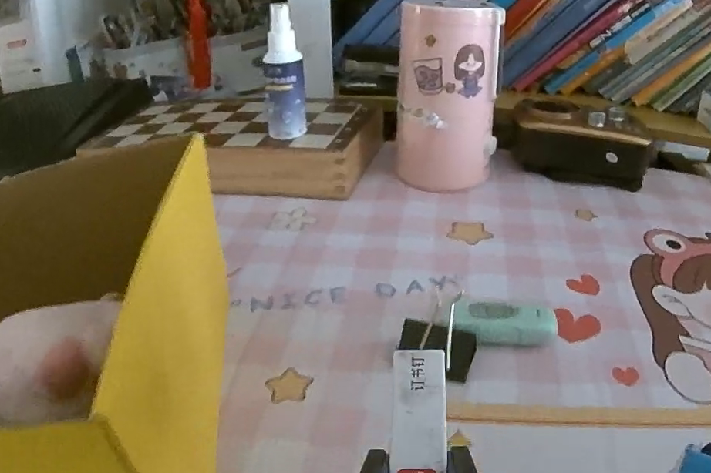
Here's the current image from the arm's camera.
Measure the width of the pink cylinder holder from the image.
8.1 centimeters
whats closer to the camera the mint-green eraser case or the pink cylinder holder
the mint-green eraser case
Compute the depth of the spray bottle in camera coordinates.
42.5 centimeters
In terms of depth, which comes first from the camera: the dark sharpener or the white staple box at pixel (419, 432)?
the white staple box
